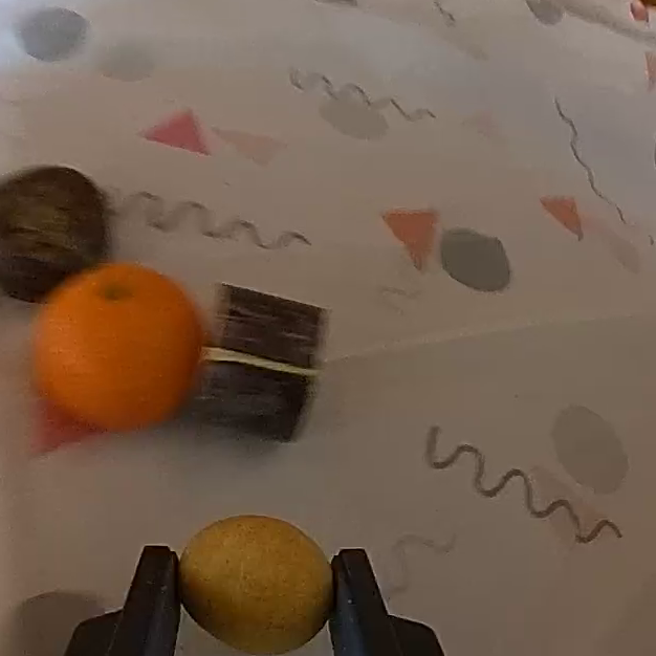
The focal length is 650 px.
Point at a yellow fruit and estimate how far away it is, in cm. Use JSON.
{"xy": [254, 586], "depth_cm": 10.7}
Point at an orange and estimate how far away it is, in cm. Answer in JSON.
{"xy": [117, 347], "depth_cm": 14.2}
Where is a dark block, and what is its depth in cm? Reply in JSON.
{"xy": [263, 363], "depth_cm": 14.4}
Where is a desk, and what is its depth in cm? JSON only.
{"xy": [465, 170], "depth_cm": 25.1}
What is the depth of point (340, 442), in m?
0.172
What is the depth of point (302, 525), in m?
0.157
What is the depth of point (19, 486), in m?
0.147
